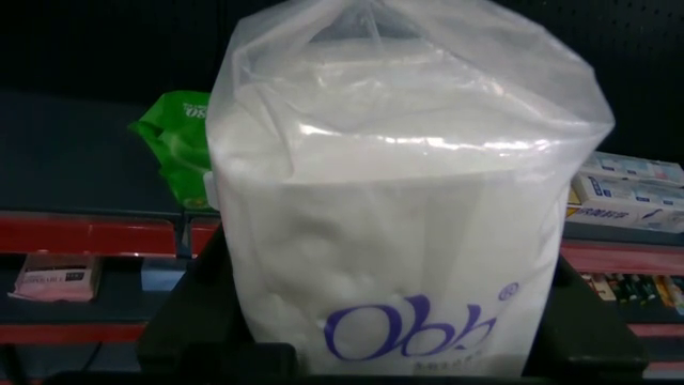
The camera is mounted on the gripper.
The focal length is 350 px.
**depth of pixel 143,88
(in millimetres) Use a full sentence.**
From the lens, pixel 143,88 is about 422 millimetres away.

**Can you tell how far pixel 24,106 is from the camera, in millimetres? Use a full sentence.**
Pixel 24,106 has a depth from the camera of 367 millimetres.

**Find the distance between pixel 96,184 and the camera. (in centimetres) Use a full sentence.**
From the lens, pixel 96,184 is about 34 centimetres away.

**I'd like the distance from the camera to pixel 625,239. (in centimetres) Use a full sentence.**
Pixel 625,239 has a depth from the camera of 45 centimetres.

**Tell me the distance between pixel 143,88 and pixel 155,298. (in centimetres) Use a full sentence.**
Going straight from pixel 143,88 to pixel 155,298 covers 43 centimetres.

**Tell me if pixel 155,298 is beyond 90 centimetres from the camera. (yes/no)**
no

